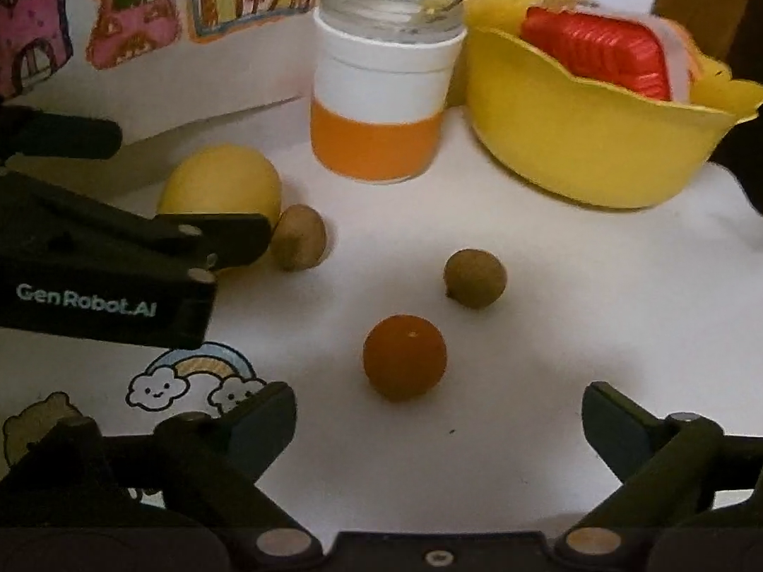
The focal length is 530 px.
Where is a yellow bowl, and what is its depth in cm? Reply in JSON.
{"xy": [588, 140], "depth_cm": 27.3}
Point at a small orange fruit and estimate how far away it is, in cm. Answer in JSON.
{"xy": [404, 348], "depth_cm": 19.7}
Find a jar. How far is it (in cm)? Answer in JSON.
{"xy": [384, 58], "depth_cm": 24.8}
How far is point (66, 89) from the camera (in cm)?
19.6
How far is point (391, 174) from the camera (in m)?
0.304
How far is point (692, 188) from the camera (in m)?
0.380
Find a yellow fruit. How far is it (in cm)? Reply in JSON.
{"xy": [220, 179], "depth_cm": 20.7}
